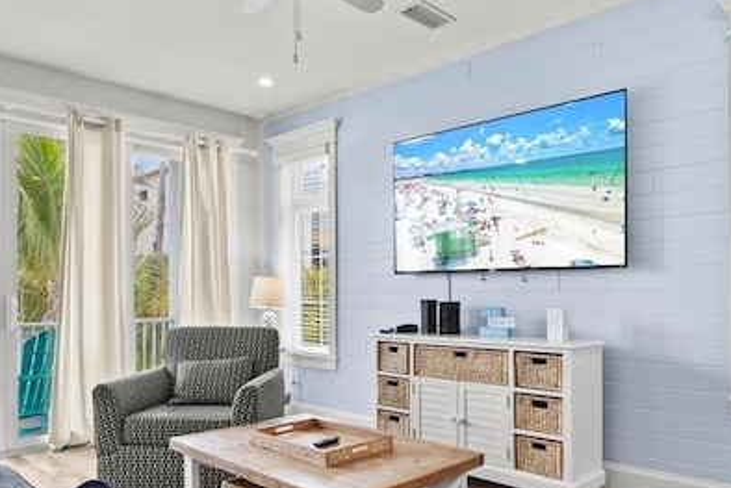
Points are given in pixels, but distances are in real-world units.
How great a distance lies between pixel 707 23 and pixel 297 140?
3144mm

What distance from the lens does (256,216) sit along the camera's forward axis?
18.7 feet

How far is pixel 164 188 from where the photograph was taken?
520cm

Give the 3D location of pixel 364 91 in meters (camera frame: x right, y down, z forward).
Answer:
(-0.01, -1.14, 4.83)

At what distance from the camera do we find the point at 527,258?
3.70m

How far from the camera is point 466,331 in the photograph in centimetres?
398

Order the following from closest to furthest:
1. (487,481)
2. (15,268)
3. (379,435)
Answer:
(379,435) → (487,481) → (15,268)

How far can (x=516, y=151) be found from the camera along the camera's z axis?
3.77m

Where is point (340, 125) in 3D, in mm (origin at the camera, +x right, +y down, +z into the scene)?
(-198, -929, 5010)

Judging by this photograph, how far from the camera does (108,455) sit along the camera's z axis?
10.7ft

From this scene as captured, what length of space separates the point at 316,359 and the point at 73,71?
280 centimetres

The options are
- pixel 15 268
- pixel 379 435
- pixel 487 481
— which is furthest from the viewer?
pixel 15 268

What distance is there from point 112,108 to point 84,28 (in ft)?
3.42

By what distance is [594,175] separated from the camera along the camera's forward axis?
3412 mm

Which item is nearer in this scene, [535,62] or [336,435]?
[336,435]

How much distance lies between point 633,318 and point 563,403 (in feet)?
2.10

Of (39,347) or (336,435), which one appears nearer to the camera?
(336,435)

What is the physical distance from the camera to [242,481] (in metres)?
2.73

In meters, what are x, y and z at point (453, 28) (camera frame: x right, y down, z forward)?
(0.53, -1.29, 3.87)

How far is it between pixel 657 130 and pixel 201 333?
2.95m

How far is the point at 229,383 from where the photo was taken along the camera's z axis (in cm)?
370

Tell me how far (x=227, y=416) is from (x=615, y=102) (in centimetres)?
268

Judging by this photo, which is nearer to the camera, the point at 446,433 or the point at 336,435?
the point at 336,435
